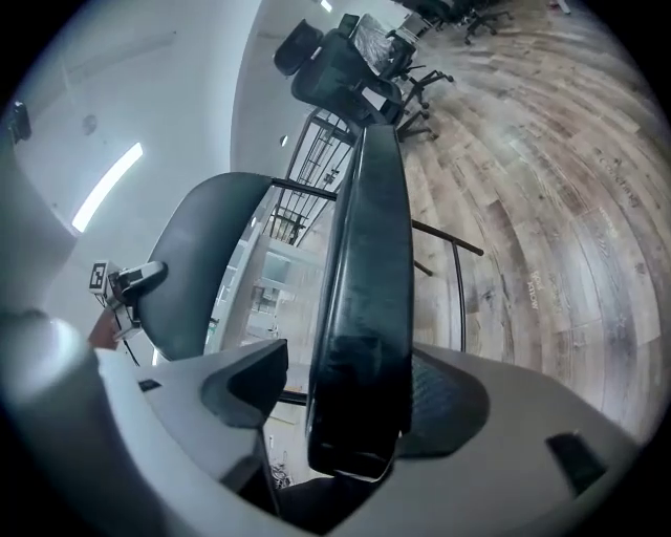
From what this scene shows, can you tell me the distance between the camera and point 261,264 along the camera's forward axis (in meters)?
0.64

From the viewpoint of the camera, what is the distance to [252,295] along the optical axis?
1.948 ft

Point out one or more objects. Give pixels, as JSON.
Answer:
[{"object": "seat", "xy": [367, 274]}, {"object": "backrest", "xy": [194, 253]}]

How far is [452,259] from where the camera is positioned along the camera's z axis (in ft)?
1.98

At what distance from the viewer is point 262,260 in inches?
25.44

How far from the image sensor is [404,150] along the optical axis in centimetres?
118.9

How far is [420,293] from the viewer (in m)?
0.70

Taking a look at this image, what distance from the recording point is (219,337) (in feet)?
1.46
